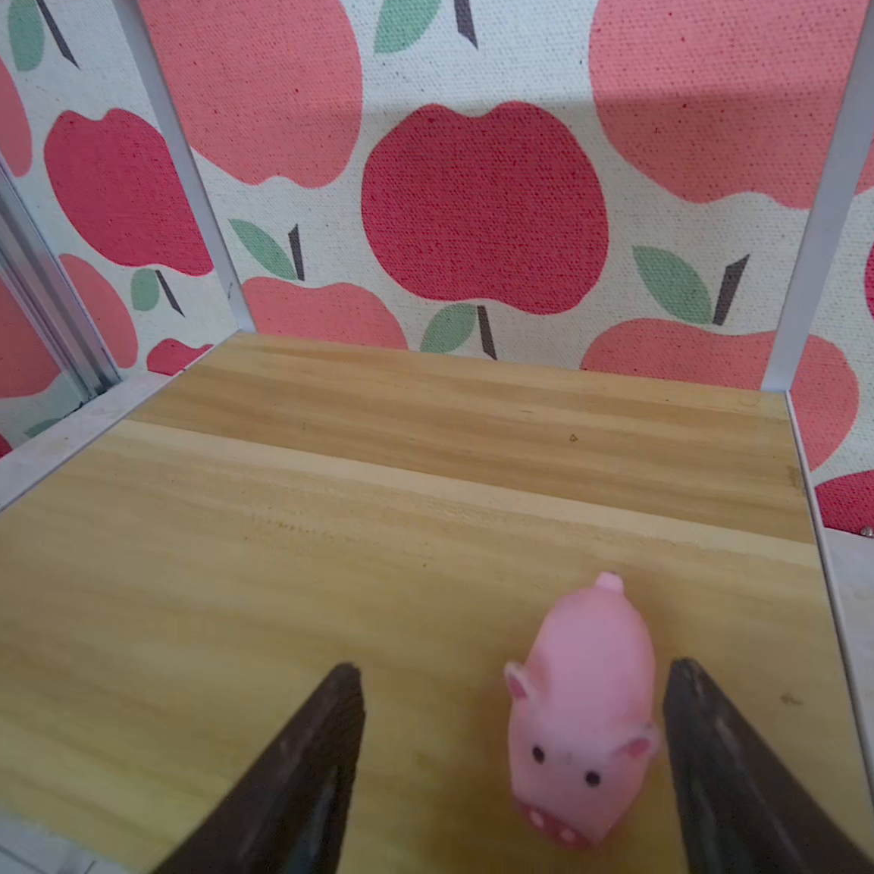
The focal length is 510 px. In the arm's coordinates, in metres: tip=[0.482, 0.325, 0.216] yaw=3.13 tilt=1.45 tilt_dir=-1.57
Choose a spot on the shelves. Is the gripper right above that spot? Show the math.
Shelves: at (330, 554)
Where the gripper would land: (516, 732)
Error right in the image ≈ -0.064 m
Error up in the image ≈ 0.064 m
Image right, in the arm's axes = (cos(yaw), sin(yaw)) = (cos(3.13), sin(3.13)) = (-1.000, 0.012)
Image up, in the arm's axes = (-sin(yaw), cos(yaw)) = (-0.012, -1.000)
Move = error right · image right + error up · image up = -0.064 · (-1.000, 0.012) + 0.064 · (-0.012, -1.000) = (0.063, -0.065) m
Goal = tip + move = (0.482, 0.325) + (0.063, -0.065) = (0.545, 0.260) m
Length of the move = √(0.063² + (-0.065)²) = 0.091 m
Lined up (within 0.02 m)? 0.091 ≥ 0.02, so no
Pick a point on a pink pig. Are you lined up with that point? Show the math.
Pink pig: at (583, 713)
Where the gripper would land: (516, 732)
Error right in the image ≈ 0.014 m
Error up in the image ≈ 0.001 m
Image right, in the arm's axes = (cos(yaw), sin(yaw)) = (cos(3.13), sin(3.13)) = (-1.000, 0.012)
Image up, in the arm's axes = (-sin(yaw), cos(yaw)) = (-0.012, -1.000)
Move = error right · image right + error up · image up = 0.014 · (-1.000, 0.012) + 0.001 · (-0.012, -1.000) = (-0.014, -0.001) m
Goal = tip + move = (0.482, 0.325) + (-0.014, -0.001) = (0.468, 0.324) m
Length of the move = √((-0.014)² + (-0.001)²) = 0.014 m
Lined up (within 0.02 m)? 0.014 < 0.02, so yes
